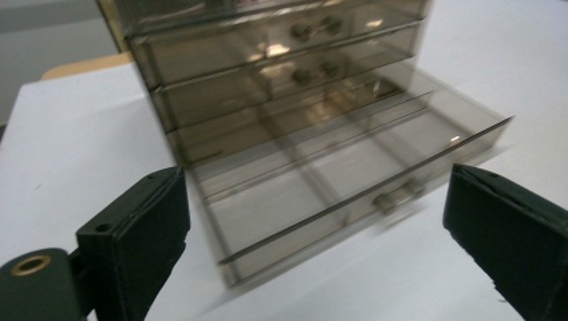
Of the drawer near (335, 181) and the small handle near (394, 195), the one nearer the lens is the small handle.
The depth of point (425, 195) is 20 centimetres.
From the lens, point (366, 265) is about 17 centimetres away.
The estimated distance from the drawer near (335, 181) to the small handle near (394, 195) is 4 centimetres.
